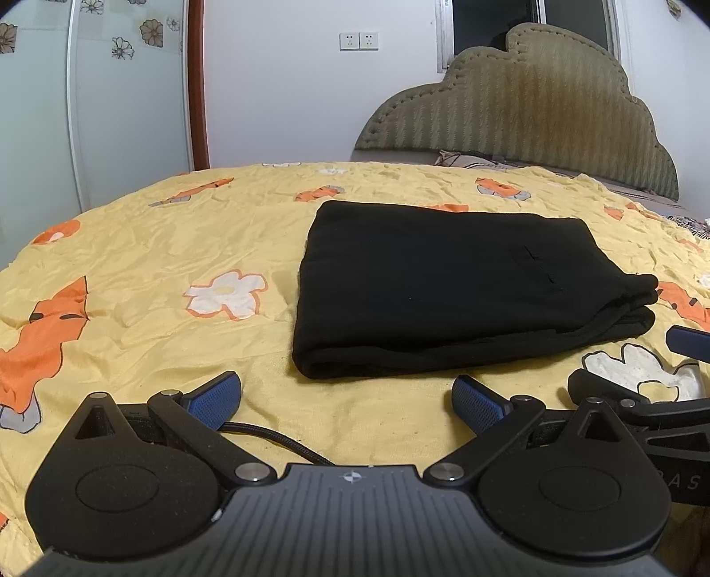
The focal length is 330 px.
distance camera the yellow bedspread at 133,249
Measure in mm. 310 millimetres
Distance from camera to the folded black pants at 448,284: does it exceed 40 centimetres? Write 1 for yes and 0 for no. 0
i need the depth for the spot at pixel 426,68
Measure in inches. 48.0 inches
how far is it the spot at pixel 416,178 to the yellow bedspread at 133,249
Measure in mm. 510 millimetres
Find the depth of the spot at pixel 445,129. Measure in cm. 131.4 centimetres
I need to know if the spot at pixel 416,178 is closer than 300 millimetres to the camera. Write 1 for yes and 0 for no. 0
